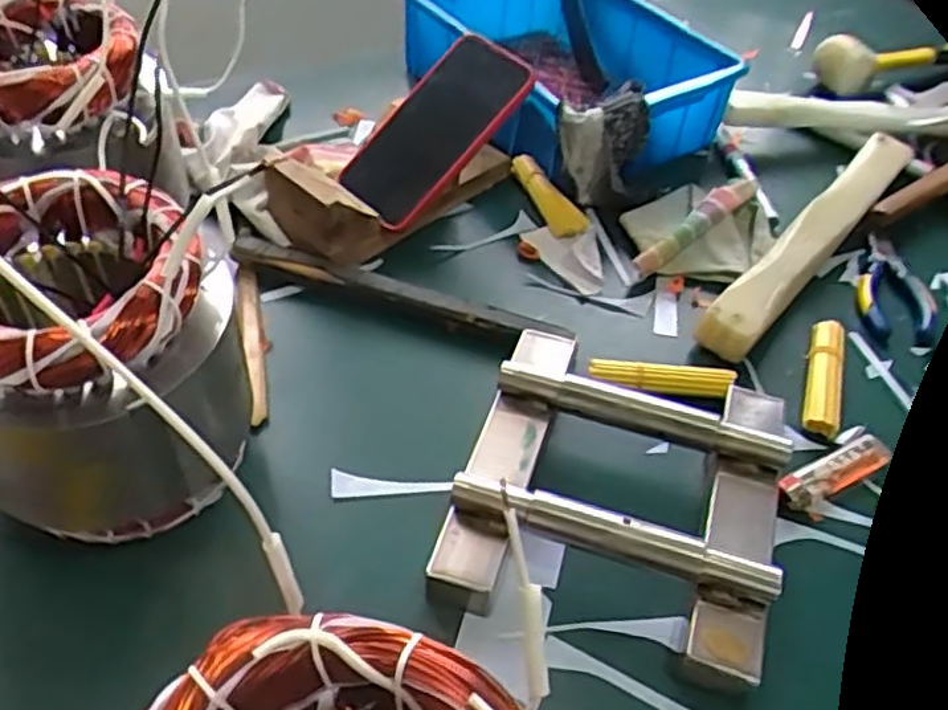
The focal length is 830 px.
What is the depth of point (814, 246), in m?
0.653
